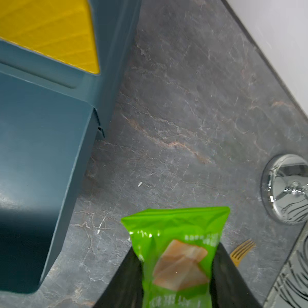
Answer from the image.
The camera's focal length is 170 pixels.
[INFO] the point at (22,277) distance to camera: 5.9 inches.
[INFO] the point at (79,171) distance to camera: 7.0 inches.
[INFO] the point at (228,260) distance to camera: 2.6 inches.
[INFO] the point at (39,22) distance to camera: 3.5 inches.
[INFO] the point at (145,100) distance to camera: 12.2 inches.
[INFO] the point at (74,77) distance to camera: 5.4 inches.
